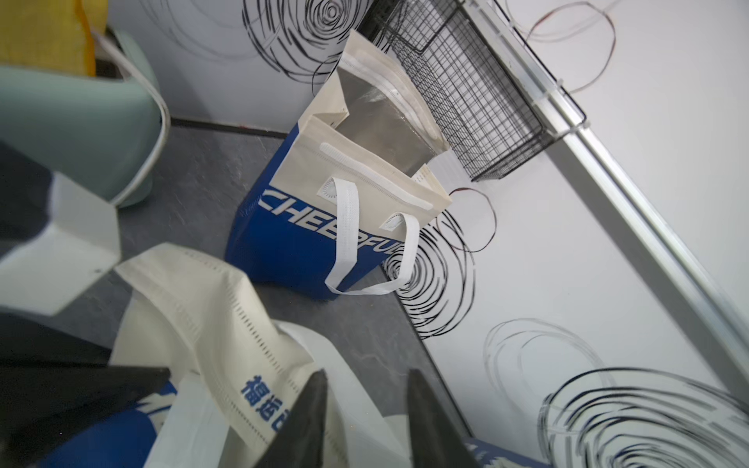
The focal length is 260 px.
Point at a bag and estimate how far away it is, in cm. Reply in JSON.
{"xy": [284, 242], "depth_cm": 31.4}
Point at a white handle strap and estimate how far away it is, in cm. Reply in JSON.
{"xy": [347, 194], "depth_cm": 25.2}
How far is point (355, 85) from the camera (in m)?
0.31
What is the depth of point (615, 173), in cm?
34.8
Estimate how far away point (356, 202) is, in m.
0.26
